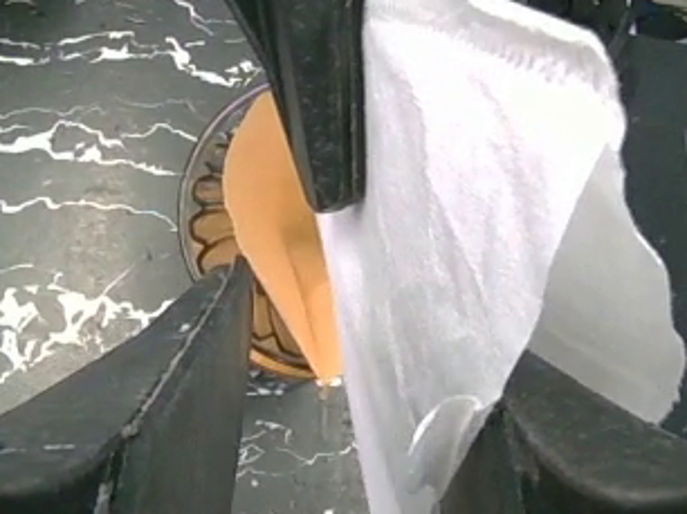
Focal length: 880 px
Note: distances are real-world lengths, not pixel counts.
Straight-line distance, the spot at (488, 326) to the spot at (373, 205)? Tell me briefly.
Roughly 0.042m in a straight line.

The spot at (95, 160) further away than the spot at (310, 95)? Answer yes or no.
Yes

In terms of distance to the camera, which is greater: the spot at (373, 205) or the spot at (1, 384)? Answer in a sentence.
That would be the spot at (1, 384).

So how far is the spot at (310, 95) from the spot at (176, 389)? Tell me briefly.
About 0.055m.

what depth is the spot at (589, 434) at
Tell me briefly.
Around 0.082m.

